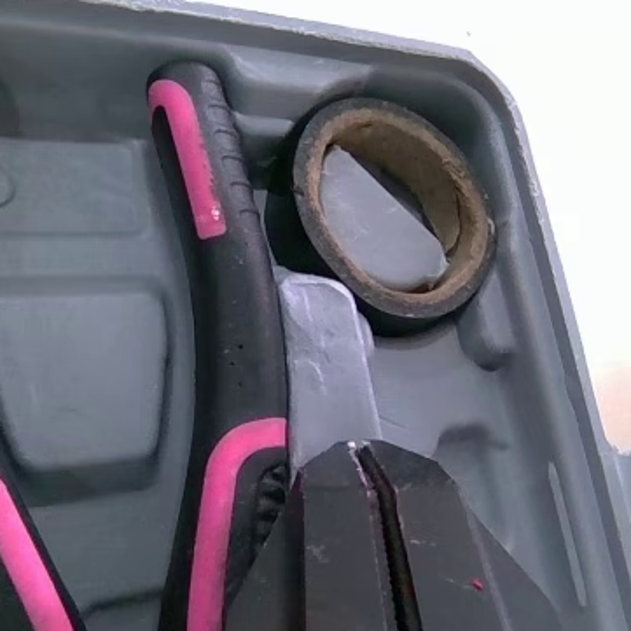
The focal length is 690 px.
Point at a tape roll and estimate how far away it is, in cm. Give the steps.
Pixel: (387, 137)
Edge pixels: (294, 148), (480, 282)
Span in pixels = √((480 − 294)² + (282 − 148)²) = 229 px
Actual span ≈ 3.8 cm
Depth = focal length × actual span / span in pixels = 690 × 3.8 / 229 = 11.4 cm
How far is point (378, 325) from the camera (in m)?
0.113
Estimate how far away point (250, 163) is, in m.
0.116
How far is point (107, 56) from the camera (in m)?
0.099
